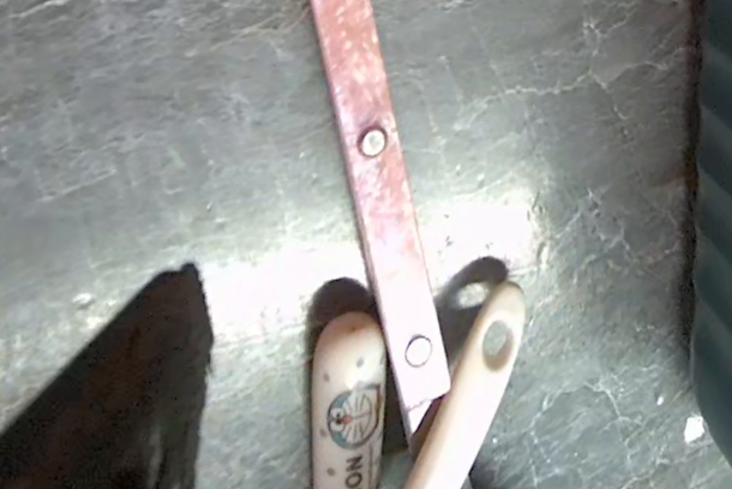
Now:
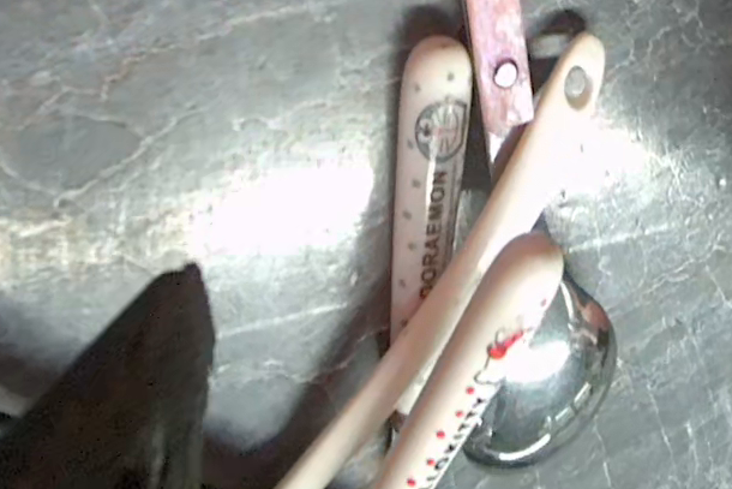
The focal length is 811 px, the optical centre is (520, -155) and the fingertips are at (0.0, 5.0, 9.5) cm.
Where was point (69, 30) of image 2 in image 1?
out of view
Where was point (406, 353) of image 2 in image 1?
out of view
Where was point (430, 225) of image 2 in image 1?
out of view
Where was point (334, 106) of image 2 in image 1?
[245, 395]
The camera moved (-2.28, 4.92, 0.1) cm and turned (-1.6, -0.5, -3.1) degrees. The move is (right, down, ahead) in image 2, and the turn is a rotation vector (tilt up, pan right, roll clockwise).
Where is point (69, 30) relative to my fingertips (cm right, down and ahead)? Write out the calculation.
In image 1: out of view, so can't triangulate
Estimated depth ≈ 15.5 cm
Right of the camera ≈ -8.6 cm
Down from the camera ≈ 3.3 cm
Offset = (right, down, depth) - fingertips = (-8.6, 3.3, 15.5) - (0.0, 5.0, 9.5) = (-8.6, -1.7, 6.0) cm
Between the fingers? no
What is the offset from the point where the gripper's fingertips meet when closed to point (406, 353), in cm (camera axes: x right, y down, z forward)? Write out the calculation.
In image 1: out of view, so can't triangulate
Estimated depth ≈ 17.5 cm
Right of the camera ≈ -2.5 cm
Down from the camera ≈ 10.3 cm
Offset = (right, down, depth) - fingertips = (-2.5, 10.3, 17.5) - (0.0, 5.0, 9.5) = (-2.5, 5.3, 8.0) cm
Between the fingers? no
